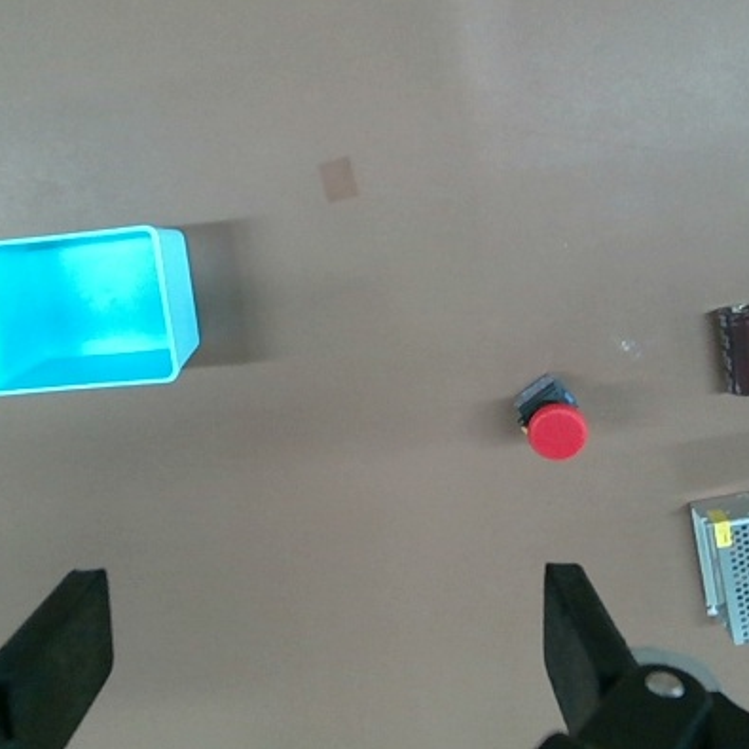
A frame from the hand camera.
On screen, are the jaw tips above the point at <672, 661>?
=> yes
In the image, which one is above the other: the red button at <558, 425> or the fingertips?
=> the red button at <558, 425>
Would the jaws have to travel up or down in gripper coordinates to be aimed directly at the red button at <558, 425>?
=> down
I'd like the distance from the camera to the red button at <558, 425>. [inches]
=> 19.0
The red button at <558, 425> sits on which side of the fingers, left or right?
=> right
